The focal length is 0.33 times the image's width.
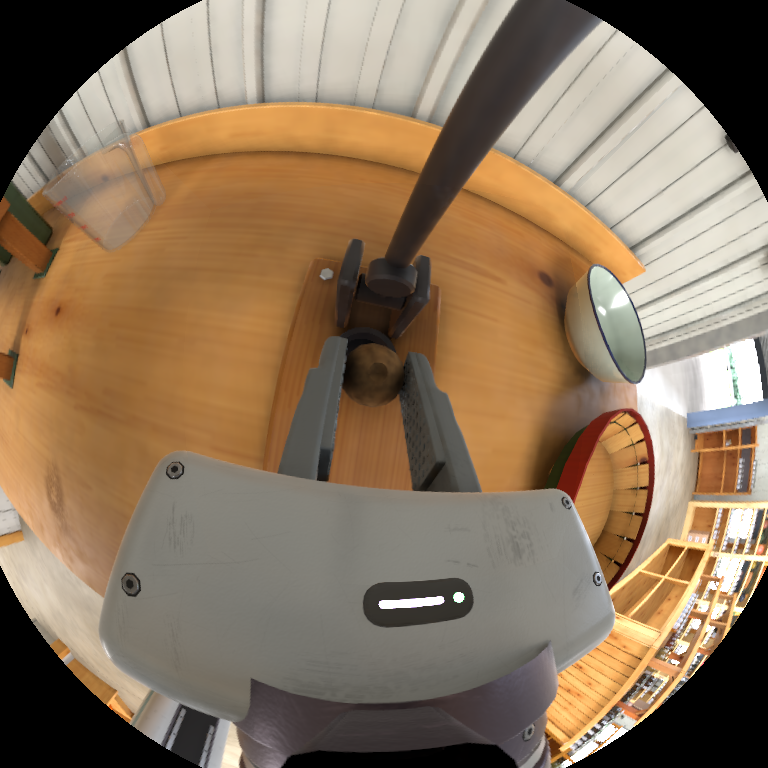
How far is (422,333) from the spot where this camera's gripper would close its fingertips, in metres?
0.07

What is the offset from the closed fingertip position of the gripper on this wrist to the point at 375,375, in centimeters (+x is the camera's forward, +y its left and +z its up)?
(-2.9, -0.2, -1.5)

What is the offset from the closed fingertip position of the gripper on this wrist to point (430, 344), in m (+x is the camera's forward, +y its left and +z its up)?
(0.058, -0.044, 0.013)

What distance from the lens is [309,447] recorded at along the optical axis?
66 mm

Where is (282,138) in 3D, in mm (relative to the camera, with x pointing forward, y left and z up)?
(212, 137, 332)

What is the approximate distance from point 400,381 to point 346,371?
0.085 ft

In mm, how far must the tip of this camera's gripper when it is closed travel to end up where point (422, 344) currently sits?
69

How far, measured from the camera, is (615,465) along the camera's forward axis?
25.0cm

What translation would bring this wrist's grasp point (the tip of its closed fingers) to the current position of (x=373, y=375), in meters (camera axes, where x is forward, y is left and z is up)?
(-0.030, -0.001, -0.015)

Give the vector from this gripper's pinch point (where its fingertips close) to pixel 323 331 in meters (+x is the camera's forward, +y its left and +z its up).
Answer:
(0.042, 0.040, 0.021)

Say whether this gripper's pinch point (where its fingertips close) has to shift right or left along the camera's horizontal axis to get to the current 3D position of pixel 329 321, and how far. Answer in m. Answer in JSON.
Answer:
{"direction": "left", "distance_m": 0.036}

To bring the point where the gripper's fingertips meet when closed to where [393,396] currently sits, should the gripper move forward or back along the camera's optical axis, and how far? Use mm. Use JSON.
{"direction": "back", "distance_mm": 22}

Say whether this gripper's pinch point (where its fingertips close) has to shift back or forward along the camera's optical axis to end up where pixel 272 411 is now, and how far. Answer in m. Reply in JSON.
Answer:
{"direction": "forward", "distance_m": 0.027}

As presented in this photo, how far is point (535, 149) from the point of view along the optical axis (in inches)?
7.75

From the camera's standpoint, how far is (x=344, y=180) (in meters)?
0.24

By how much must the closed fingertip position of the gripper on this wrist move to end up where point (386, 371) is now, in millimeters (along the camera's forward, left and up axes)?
(-29, -7, -13)

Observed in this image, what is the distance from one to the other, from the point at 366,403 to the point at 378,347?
0.03m

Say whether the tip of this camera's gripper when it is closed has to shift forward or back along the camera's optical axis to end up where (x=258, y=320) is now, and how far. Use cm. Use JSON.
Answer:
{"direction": "forward", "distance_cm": 5.2}

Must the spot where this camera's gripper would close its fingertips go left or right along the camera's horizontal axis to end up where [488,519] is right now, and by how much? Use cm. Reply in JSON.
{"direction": "right", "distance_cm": 2.8}

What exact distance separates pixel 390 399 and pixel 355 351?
1.12 inches
